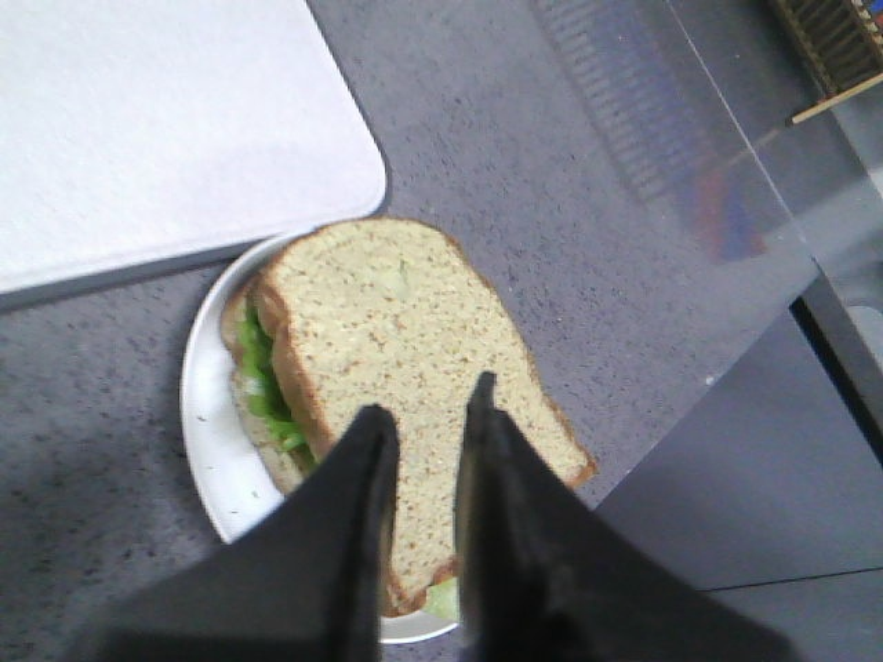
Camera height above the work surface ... 253 mm
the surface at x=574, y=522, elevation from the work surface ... 198 mm
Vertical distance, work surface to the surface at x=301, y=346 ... 55 mm
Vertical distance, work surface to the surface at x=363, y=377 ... 58 mm
